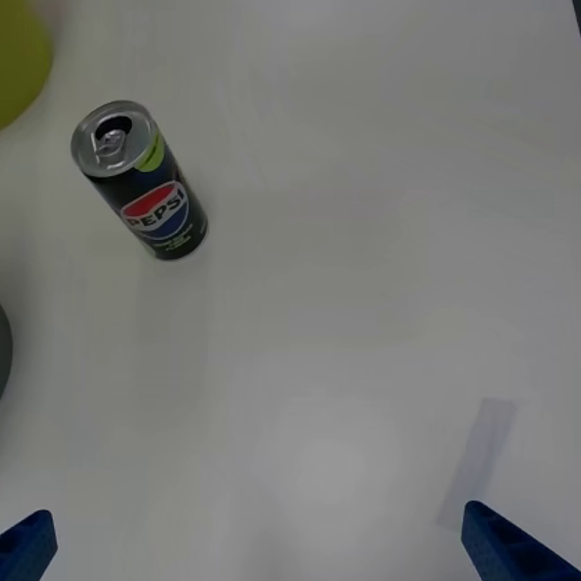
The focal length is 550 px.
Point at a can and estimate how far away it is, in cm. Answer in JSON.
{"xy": [124, 154], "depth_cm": 30.9}
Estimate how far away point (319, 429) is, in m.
0.344
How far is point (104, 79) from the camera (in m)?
0.470
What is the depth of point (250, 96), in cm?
43.0
